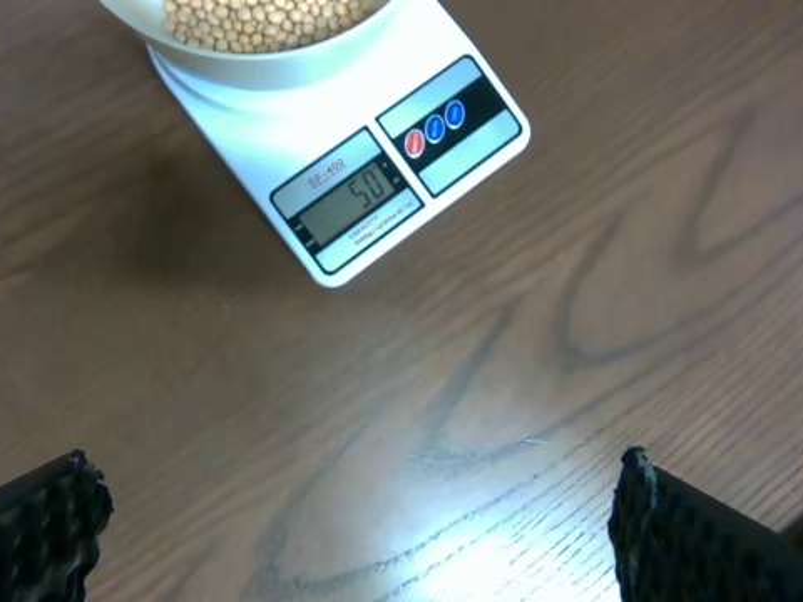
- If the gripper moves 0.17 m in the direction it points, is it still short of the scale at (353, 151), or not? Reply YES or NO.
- YES.
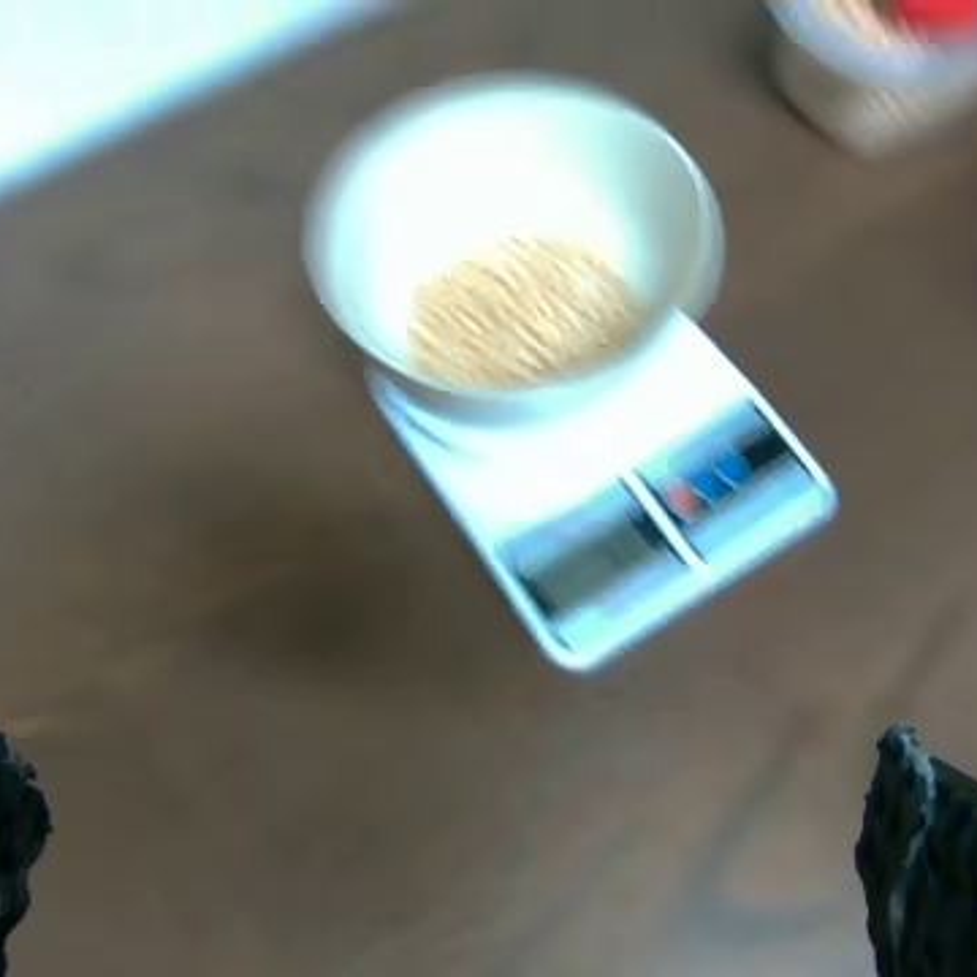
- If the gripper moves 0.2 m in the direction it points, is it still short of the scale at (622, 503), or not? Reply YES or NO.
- YES.
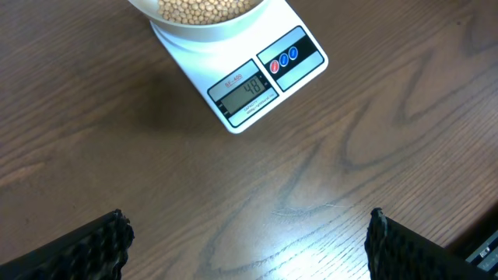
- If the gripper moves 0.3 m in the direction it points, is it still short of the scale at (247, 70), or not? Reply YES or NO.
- NO.
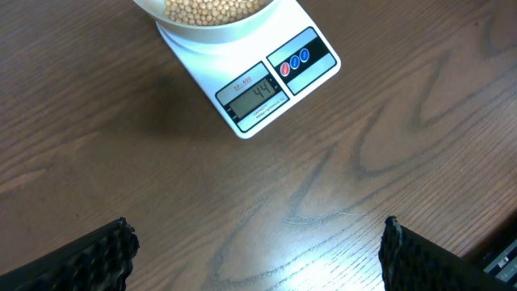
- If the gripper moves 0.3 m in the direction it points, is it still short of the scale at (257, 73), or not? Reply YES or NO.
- NO.
